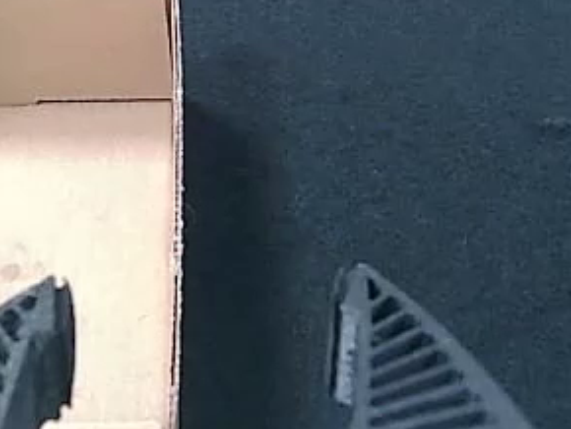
Q: Please tell me the depth of pixel (335, 221) as seen from the camera. Round it.
A: Depth: 27 cm.
Q: What's the range from the camera to pixel (290, 329)? Round it.
A: About 25 cm.
Q: Measure the straight-line distance from pixel (335, 221) to pixel (290, 329). Round it.
A: It comes to 4 cm.
Q: So how far away from us is pixel (345, 193) in this picture? Round it.
A: About 27 cm.
